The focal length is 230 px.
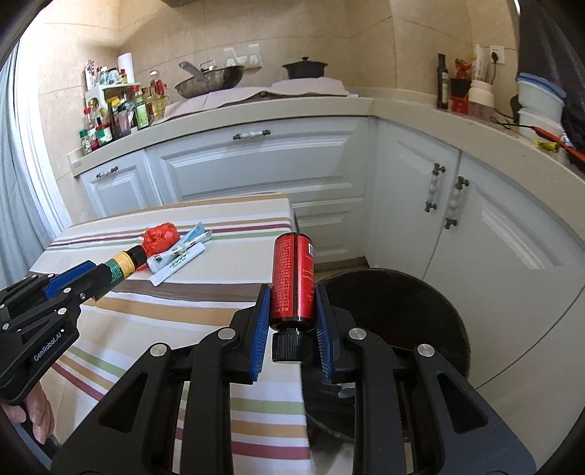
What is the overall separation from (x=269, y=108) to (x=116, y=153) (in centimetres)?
57.6

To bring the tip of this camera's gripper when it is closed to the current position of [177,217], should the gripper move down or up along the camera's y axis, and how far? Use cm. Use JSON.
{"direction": "up", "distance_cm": 7.4}

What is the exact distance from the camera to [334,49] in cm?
89.3

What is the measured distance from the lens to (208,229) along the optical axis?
363 mm

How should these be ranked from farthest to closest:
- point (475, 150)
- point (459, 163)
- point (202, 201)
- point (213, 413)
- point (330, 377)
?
point (202, 201)
point (459, 163)
point (475, 150)
point (330, 377)
point (213, 413)

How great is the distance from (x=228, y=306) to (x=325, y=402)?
228 mm

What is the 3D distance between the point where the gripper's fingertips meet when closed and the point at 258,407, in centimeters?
10.9

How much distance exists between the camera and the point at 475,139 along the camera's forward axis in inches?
10.14

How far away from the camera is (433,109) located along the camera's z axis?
1.128 ft

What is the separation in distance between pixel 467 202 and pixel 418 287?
0.662ft

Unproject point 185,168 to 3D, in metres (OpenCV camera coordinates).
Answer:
(-0.373, -0.234, 0.692)

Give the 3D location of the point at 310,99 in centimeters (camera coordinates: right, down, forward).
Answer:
(5.2, -41.2, 58.9)

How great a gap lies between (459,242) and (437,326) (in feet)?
0.649

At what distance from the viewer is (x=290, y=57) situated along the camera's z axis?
0.910 m

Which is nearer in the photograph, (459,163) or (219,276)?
(219,276)

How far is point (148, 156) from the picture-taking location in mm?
637

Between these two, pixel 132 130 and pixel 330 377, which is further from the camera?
pixel 132 130

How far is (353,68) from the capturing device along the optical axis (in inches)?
36.98

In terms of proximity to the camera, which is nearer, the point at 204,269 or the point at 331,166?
the point at 204,269

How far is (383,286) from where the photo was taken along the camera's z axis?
354 millimetres

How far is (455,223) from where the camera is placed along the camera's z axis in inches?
14.95

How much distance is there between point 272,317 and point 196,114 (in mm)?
691

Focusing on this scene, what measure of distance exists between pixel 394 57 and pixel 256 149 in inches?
24.60

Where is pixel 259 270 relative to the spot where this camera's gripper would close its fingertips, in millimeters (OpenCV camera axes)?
(-44, 7, 149)

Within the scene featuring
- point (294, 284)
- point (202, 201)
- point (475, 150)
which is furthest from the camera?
point (202, 201)

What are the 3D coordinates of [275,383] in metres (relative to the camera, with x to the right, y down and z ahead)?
(-0.015, 0.125, 0.161)

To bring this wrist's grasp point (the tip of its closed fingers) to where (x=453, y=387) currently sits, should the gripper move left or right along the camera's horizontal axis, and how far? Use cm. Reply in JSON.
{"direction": "right", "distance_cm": 5.0}
